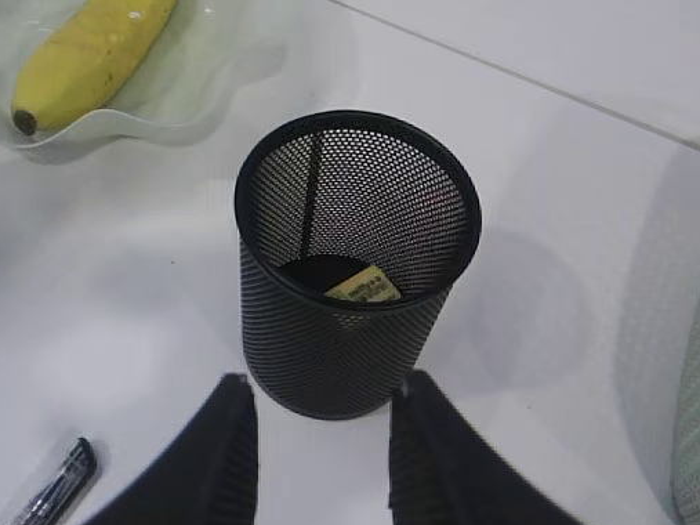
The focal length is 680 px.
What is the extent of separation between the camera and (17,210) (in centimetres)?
32.9

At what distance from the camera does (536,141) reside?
0.395m

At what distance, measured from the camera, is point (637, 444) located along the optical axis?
0.988 ft

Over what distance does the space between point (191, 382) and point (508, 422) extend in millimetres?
139

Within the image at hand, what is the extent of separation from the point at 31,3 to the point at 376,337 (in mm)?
321

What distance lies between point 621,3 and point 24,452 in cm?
45.7

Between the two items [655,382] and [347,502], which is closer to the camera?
[347,502]

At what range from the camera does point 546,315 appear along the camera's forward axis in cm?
33.1

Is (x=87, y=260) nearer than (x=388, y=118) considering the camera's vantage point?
No

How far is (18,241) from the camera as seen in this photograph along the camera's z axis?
1.048 ft

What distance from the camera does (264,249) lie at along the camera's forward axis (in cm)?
28.1

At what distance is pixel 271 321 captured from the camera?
9.19 inches

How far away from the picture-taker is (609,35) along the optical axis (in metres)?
0.455

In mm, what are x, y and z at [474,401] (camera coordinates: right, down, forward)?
(55, 61, 303)

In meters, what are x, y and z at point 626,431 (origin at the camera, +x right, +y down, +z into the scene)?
(0.121, 0.074, 0.304)

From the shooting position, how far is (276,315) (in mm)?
227

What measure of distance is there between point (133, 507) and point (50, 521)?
0.673 feet

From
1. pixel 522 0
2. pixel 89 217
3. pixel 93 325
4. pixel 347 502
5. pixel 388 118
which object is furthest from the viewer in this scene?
pixel 522 0

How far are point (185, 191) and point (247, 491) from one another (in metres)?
0.262

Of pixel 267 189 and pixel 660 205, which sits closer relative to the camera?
pixel 267 189

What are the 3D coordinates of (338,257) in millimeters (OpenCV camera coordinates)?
(-5, -2, 323)

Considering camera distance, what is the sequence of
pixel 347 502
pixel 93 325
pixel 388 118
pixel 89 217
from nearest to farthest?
pixel 388 118 → pixel 347 502 → pixel 93 325 → pixel 89 217

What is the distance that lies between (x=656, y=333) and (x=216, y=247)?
217 millimetres
